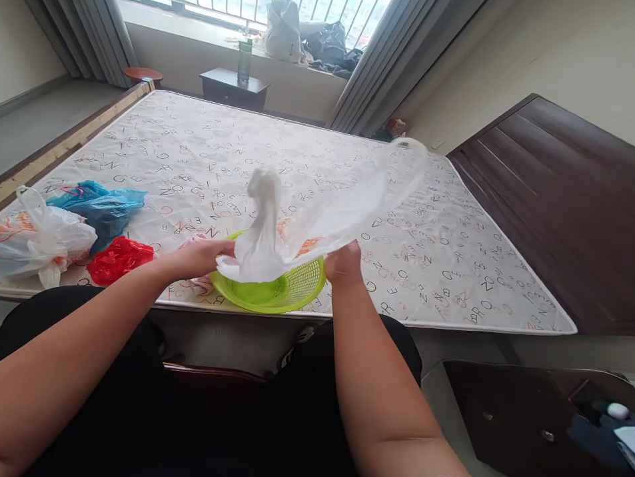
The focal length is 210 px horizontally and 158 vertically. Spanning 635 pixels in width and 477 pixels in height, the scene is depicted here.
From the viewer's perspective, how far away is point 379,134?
7.160 feet

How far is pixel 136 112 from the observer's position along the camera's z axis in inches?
32.79

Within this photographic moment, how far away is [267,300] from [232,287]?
0.116m

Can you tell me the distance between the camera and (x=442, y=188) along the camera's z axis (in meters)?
1.459

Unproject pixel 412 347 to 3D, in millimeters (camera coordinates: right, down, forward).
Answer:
(176, 279, 443)

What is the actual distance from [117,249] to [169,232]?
16.2 centimetres

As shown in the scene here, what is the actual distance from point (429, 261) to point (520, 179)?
909 mm

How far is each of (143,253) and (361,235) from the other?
30.95 inches

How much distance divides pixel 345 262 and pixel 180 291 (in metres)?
0.460

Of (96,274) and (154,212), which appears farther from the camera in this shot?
(154,212)

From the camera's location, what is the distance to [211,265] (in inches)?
11.55

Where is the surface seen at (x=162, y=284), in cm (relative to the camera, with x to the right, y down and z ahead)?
(-22.0, 8.7, 25.7)

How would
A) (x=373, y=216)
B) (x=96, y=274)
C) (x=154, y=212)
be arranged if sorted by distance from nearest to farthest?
(x=96, y=274), (x=154, y=212), (x=373, y=216)

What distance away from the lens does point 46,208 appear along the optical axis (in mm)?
338

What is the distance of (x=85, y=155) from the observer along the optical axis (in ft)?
2.021

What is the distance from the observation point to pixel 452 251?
1092 millimetres

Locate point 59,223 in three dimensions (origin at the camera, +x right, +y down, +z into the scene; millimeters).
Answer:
(-547, -44, 338)

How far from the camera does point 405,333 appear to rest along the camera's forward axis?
0.454 meters

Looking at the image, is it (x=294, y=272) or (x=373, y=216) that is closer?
(x=294, y=272)

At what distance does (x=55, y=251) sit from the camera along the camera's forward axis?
1.113ft

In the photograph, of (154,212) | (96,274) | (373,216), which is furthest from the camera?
(373,216)

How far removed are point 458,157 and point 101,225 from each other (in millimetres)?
2116
